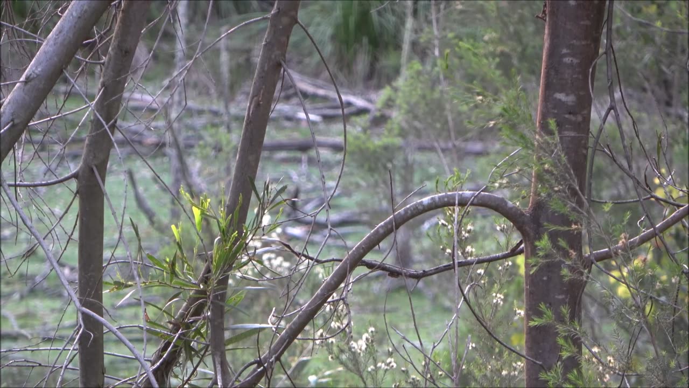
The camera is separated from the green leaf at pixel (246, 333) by 9.3 ft.
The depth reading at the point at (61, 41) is 7.7 ft.
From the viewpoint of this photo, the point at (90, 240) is 8.9 ft away.
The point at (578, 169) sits 9.5 ft from the camera.
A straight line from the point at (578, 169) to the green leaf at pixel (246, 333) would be 3.3 ft long.
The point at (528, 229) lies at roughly 9.6 ft from the camera.
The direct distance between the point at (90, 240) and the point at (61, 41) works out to 1.9 ft.
